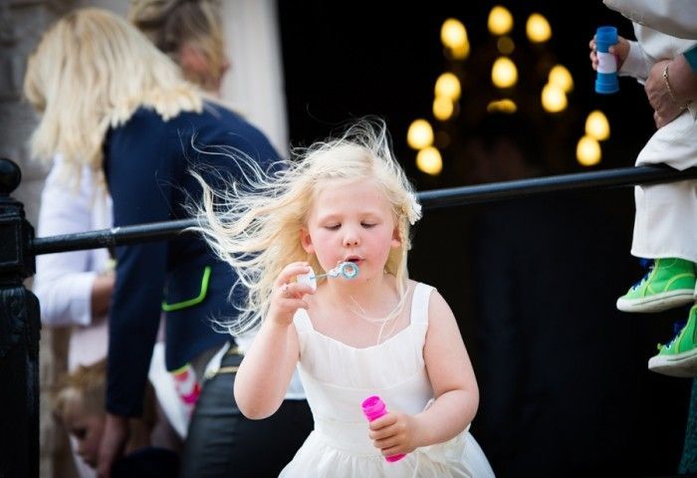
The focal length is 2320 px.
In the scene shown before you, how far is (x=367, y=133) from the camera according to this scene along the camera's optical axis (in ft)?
17.7

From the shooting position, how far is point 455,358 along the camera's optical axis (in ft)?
15.7

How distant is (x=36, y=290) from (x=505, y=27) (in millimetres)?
7439

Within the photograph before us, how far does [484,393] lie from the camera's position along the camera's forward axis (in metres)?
11.2

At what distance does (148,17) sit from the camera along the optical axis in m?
9.53

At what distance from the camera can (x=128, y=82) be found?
24.9 ft

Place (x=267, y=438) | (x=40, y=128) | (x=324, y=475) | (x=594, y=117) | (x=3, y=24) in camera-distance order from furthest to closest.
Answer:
(x=594, y=117) → (x=3, y=24) → (x=40, y=128) → (x=267, y=438) → (x=324, y=475)

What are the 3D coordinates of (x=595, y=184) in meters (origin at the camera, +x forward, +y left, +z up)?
(5.51, -0.59, 0.13)

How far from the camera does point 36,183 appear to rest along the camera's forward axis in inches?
425

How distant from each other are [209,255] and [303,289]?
2222 mm

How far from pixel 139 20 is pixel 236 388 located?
16.7 feet

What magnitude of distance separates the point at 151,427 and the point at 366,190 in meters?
3.85

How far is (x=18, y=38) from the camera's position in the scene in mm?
10977

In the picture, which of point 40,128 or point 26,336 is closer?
point 26,336

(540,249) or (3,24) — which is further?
(3,24)

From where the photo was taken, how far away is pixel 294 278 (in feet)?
14.9

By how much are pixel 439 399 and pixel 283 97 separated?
6706 millimetres

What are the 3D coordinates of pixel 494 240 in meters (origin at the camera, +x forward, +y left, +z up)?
(8.95, -0.56, -0.01)

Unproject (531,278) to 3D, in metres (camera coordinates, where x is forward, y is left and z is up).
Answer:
(8.95, -0.71, -0.15)

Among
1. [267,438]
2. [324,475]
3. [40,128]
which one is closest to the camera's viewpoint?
[324,475]

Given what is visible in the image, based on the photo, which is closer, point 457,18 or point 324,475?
point 324,475

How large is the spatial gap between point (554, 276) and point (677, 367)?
379cm

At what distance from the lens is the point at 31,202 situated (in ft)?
35.6
